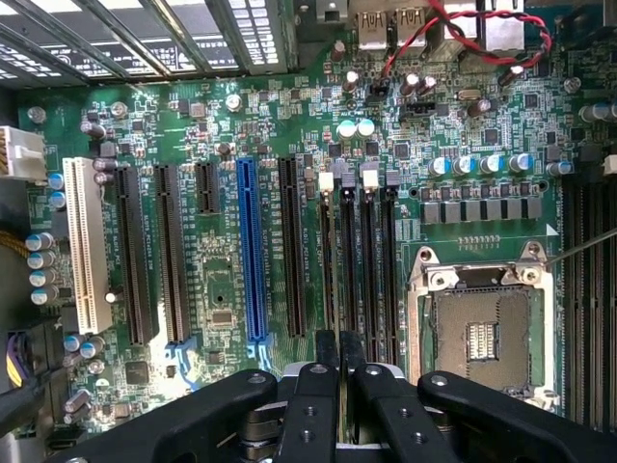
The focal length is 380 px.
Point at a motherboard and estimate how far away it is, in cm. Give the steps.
Position in the image: (229, 219)
Endpoints: (49, 240), (562, 218)
Size in the image = sqrt((562 - 49)^2 + (240 - 218)^2) = 513 px
Real size: about 26.8 cm
Distance from the camera = focal length * real size / size in the image = 380 * 26.8 / 513 = 19.9 cm
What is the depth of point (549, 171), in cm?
19.3
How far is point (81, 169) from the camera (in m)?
0.18
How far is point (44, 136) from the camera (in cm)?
19.3
